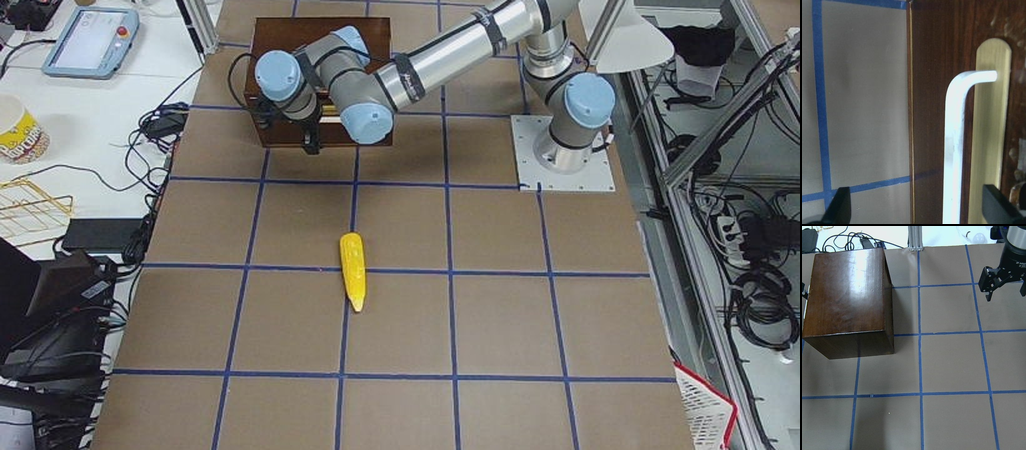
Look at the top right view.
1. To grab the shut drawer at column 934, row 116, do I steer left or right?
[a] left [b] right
b
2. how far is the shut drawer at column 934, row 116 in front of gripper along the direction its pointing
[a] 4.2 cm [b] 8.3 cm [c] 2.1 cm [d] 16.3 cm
b
